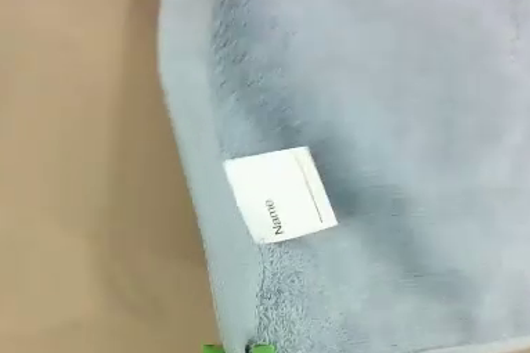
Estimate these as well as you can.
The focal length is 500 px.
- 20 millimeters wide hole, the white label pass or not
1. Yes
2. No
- 2. No
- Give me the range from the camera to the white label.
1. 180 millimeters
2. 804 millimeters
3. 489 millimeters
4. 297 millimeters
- 1. 180 millimeters
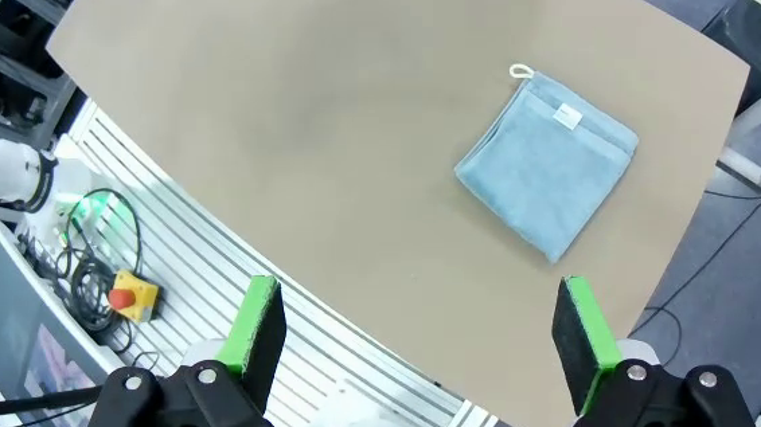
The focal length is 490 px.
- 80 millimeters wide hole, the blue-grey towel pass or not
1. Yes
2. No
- 2. No
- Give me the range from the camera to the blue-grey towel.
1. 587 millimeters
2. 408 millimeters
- 1. 587 millimeters
